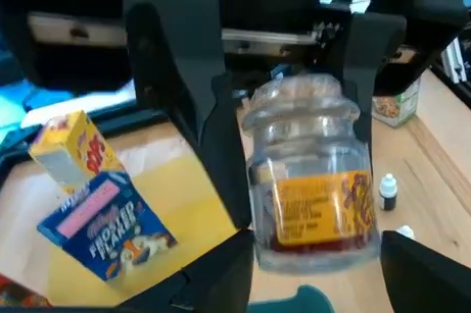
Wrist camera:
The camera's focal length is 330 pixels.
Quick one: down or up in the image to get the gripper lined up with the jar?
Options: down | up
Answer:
up
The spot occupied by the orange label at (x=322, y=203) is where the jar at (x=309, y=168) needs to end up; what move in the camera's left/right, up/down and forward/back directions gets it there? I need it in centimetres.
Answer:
0.4 centimeters to the right, 1.0 centimeters down, 0.2 centimeters back
